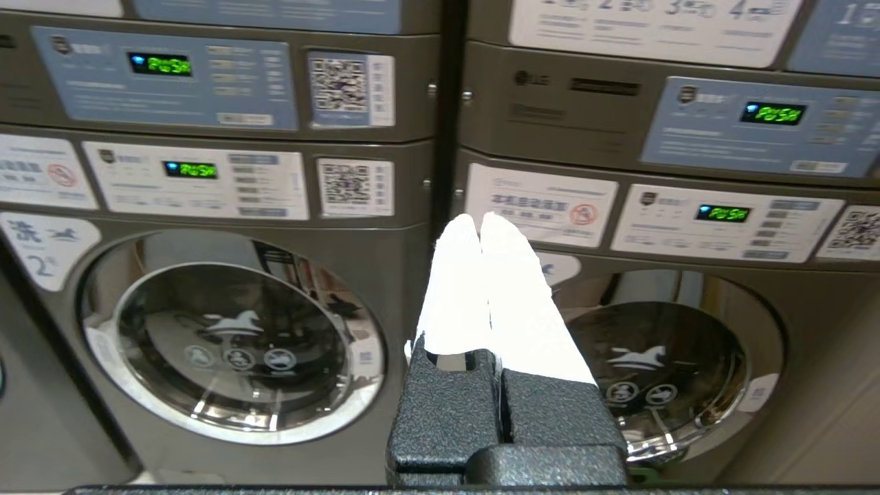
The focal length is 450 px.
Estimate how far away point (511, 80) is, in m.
0.516
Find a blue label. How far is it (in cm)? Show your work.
Pixel: (129, 78)
Opposite edges: (49, 72), (293, 88)
Apparent span = sqrt((293 - 49)**2 + (88 - 72)**2) = 245 px
Real span ~ 28.0 cm
Depth = focal length * real span / apparent span = 450 * 28.0 / 245 = 51.4 cm
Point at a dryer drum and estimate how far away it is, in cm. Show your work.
Pixel: (236, 344)
Opposite edges: (85, 289), (379, 387)
Apparent span = sqrt((379 - 85)**2 + (387 - 289)**2) = 310 px
Real span ~ 52.5 cm
Depth = focal length * real span / apparent span = 450 * 52.5 / 310 = 76.2 cm
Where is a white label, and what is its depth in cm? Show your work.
Pixel: (679, 222)
Opposite edges: (621, 217), (823, 232)
Apparent span = sqrt((823 - 621)**2 + (232 - 217)**2) = 203 px
Real span ~ 28.0 cm
Depth = focal length * real span / apparent span = 450 * 28.0 / 203 = 62.1 cm
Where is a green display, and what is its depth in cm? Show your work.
Pixel: (719, 214)
Opposite edges: (697, 211), (748, 216)
Apparent span = sqrt((748 - 697)**2 + (216 - 211)**2) = 51 px
Real span ~ 6.9 cm
Depth = focal length * real span / apparent span = 450 * 6.9 / 51 = 60.9 cm
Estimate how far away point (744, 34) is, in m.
0.464
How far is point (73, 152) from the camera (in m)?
0.581
